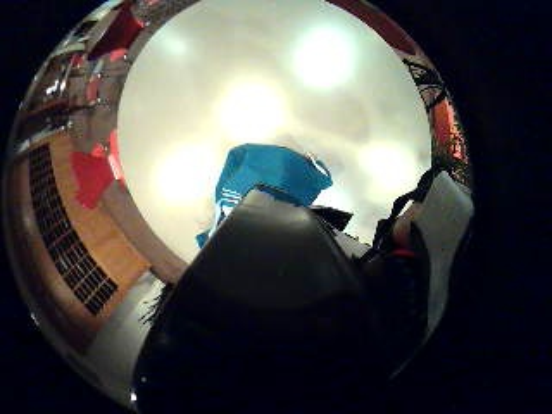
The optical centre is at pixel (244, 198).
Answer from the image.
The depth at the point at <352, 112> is 0.149 m.
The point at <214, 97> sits 0.207 m from the camera.
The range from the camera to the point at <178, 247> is 0.438 m.
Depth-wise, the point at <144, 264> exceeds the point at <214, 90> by 2.371 m.
